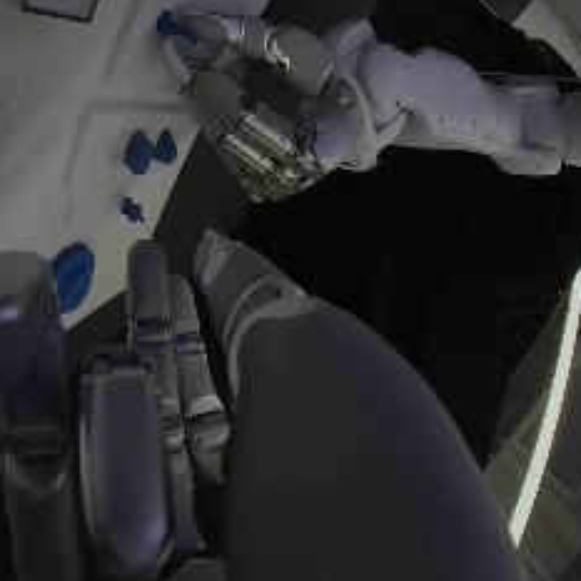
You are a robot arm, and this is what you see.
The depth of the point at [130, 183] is 28.5cm.
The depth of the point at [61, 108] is 16.1cm.
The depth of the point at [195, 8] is 20.6cm.
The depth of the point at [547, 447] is 156.7cm.
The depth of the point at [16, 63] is 11.6cm.
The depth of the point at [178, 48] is 20.0cm.
